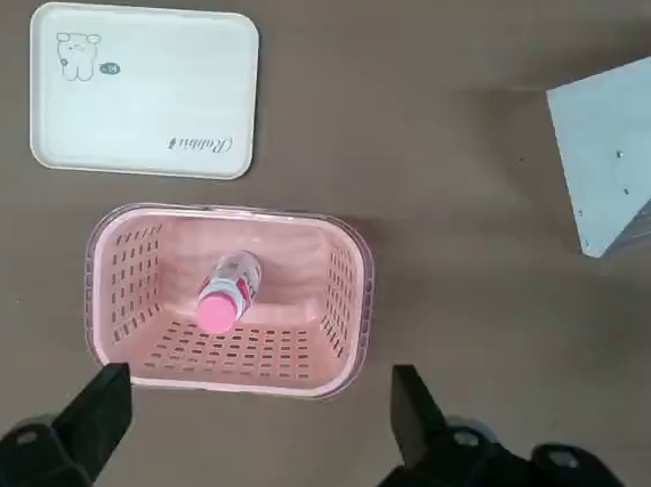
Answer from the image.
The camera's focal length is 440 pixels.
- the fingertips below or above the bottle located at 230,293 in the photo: below
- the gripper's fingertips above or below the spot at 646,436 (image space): above
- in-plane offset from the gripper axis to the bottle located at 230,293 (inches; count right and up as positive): [-2.2, -2.1]
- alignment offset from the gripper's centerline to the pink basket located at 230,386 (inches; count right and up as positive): [-2.3, -6.4]
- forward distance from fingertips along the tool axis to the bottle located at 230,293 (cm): 28.8
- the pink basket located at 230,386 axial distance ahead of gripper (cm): 30.6
